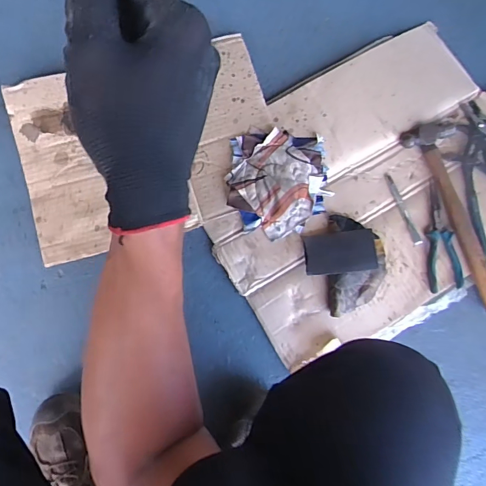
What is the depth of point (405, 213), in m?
0.695
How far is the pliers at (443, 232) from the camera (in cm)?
69.7
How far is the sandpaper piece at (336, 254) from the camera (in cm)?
65.8
